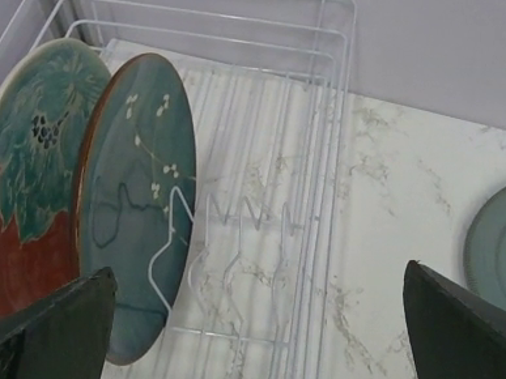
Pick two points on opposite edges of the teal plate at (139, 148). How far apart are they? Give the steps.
True size ≈ 20.0 cm
Opposite edges: (120, 364), (148, 54)
Apparent size = √((148 - 120)² + (364 - 54)²) = 311 px
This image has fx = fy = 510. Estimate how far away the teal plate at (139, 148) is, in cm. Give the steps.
Distance = focal length · true size / apparent size = 510 · 20.0 / 311 = 32.8 cm
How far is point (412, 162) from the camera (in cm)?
53.9
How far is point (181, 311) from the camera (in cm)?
45.1
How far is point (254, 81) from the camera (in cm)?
58.7
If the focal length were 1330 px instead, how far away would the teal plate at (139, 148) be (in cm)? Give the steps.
Distance = focal length · true size / apparent size = 1330 · 20.0 / 311 = 85.5 cm
